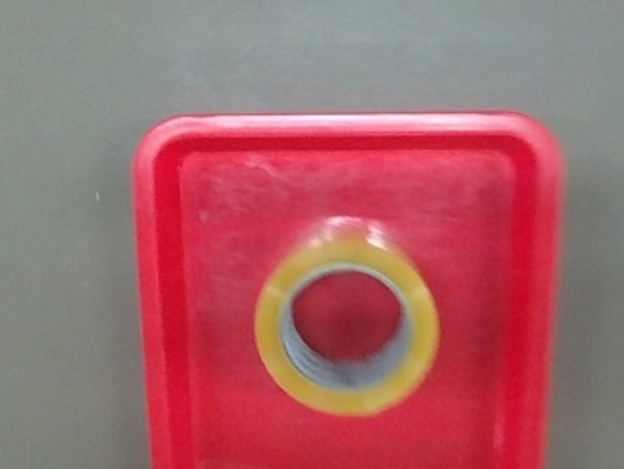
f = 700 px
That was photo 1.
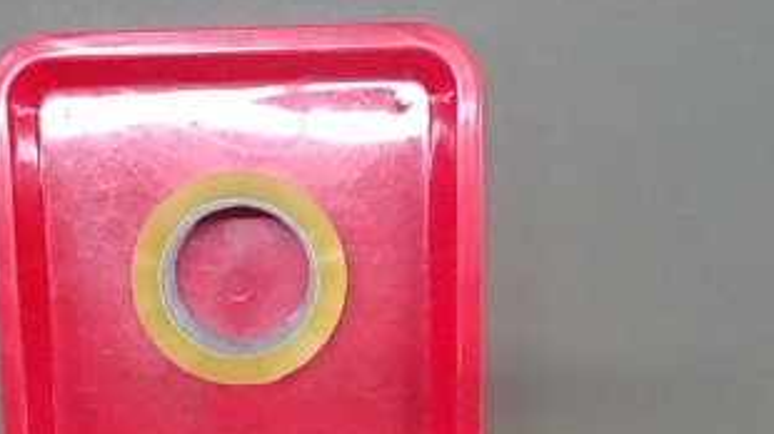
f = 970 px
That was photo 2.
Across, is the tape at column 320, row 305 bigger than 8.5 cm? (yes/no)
Yes.
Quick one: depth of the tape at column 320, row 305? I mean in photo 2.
50.4 cm from the camera.
